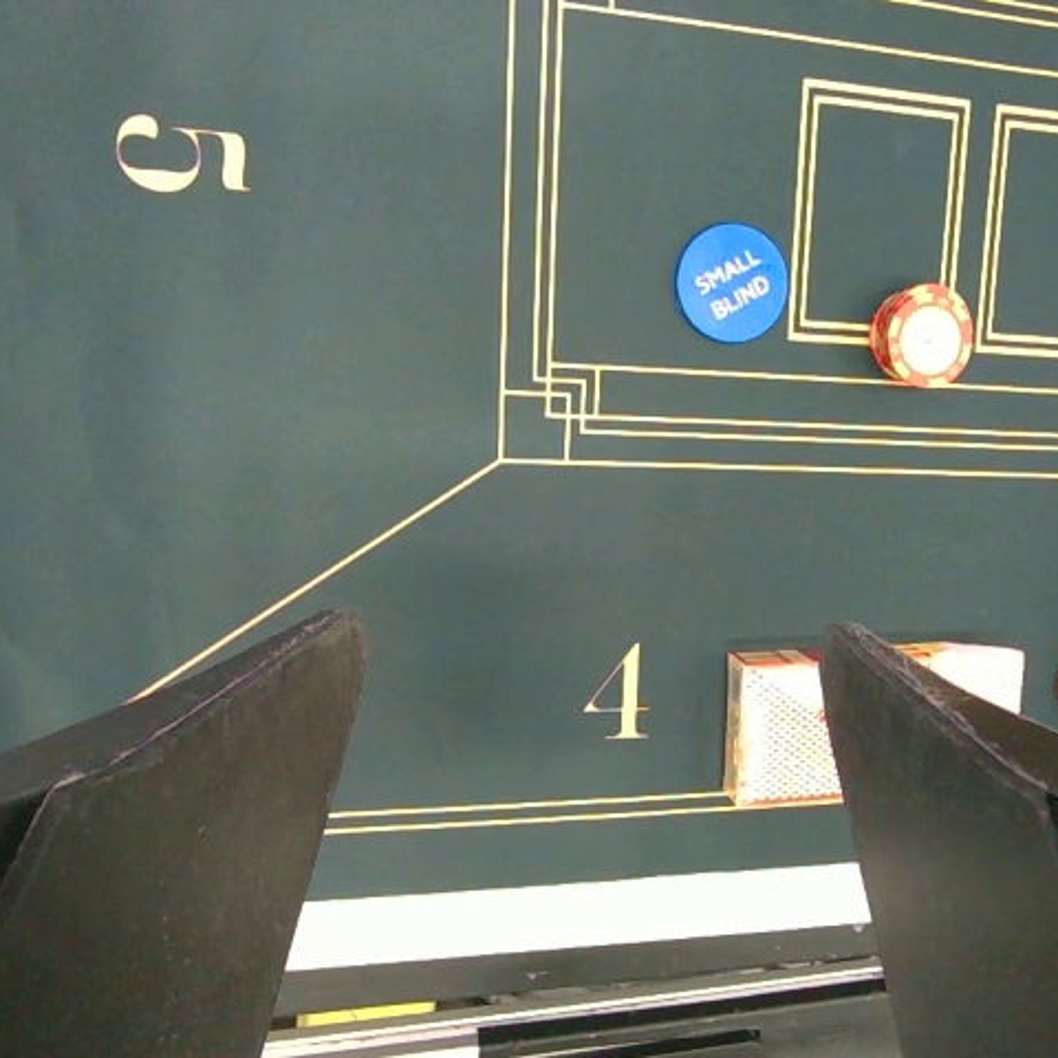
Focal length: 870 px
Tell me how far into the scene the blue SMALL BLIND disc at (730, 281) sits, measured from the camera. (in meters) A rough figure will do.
0.36m from the camera.
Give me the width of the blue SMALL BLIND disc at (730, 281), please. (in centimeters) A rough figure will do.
Around 5cm, I'd say.
